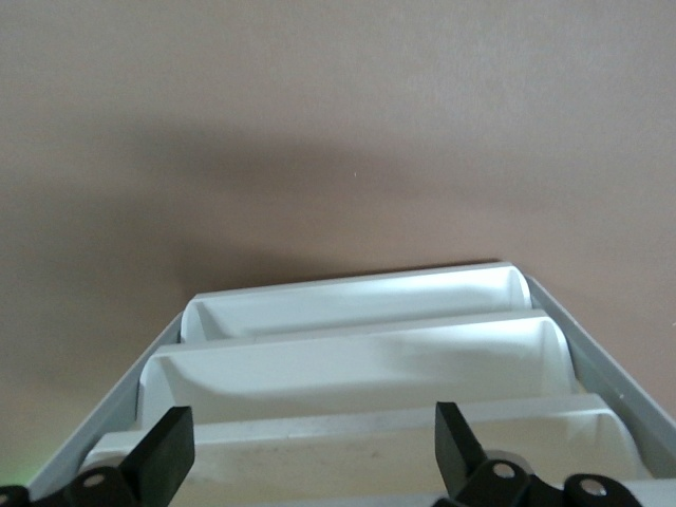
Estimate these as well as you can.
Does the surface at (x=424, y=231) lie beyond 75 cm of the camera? No
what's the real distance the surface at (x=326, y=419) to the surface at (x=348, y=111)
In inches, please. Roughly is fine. Approximately 8 in.
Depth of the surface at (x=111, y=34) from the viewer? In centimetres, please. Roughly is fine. Maybe 27 cm.
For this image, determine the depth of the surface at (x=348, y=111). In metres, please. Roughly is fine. The camera is 0.28 m from the surface at (x=348, y=111).
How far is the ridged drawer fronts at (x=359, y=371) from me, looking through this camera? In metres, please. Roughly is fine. Somewhere near 0.26 m.
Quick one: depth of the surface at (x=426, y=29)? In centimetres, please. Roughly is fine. The surface at (x=426, y=29) sits about 26 cm away.
